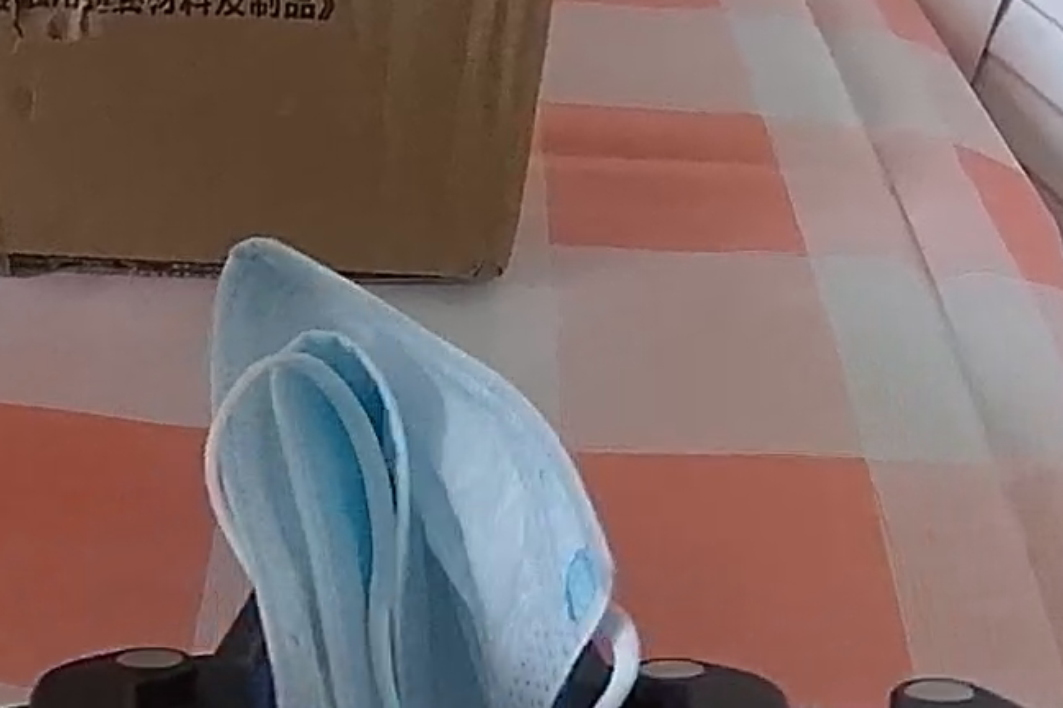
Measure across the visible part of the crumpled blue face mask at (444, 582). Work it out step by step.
Physical size: about 3.5 cm
Endpoints: (260, 620), (607, 550)
Size in the image = sqrt((607 - 260)^2 + (620 - 550)^2) = 354 px
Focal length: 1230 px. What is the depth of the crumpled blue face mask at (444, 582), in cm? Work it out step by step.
Depth = focal length * physical size / size in the image = 1230 * 3.5 / 354 = 12.2 cm
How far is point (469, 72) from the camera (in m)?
0.202
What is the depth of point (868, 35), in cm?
33.3
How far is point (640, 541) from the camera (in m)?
0.194
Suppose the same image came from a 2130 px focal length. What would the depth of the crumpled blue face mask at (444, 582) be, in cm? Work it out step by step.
Depth = focal length * physical size / size in the image = 2130 * 3.5 / 354 = 21.1 cm
